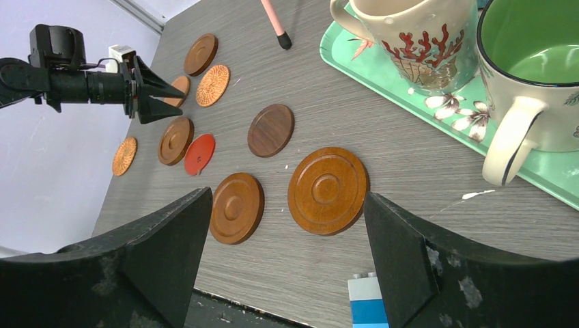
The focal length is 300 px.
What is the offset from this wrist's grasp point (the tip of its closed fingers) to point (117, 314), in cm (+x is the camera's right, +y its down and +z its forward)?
(-3.9, 2.0, -7.8)

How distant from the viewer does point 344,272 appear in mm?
322

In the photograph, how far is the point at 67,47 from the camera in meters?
0.48

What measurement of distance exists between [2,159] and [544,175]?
0.96m

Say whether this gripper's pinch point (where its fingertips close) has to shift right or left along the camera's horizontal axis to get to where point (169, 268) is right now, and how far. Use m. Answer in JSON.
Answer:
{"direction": "left", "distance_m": 0.039}

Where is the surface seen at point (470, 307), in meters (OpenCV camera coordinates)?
(0.038, 0.031, 0.063)

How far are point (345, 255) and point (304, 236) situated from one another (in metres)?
0.06

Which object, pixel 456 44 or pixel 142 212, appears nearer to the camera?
pixel 456 44

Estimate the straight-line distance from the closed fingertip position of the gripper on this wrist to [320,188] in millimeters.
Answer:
224

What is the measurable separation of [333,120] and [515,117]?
9.10 inches

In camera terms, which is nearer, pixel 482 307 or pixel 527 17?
pixel 482 307

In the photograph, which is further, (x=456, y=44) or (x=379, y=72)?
(x=379, y=72)

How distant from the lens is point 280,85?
1.602 feet

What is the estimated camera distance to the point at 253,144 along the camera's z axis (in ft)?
1.55

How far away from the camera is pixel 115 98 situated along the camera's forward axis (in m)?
0.53

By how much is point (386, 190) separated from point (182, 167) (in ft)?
1.35

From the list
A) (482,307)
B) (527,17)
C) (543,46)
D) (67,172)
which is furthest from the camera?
(67,172)

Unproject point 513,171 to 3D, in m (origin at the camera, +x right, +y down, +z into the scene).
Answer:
(0.160, 0.005, 0.211)

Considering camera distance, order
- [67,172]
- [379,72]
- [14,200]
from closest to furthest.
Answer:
[379,72], [14,200], [67,172]

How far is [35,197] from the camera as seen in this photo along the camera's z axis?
709mm

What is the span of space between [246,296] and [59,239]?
2.100ft

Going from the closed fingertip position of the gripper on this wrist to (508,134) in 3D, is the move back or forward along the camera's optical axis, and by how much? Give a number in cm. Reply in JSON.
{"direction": "forward", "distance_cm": 3.9}

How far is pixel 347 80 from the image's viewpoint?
1.343 feet

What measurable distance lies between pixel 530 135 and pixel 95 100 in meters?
0.61

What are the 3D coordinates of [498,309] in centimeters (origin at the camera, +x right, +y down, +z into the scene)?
(4.0, 2.8, 5.7)

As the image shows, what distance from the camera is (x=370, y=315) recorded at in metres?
0.26

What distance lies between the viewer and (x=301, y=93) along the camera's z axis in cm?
45.4
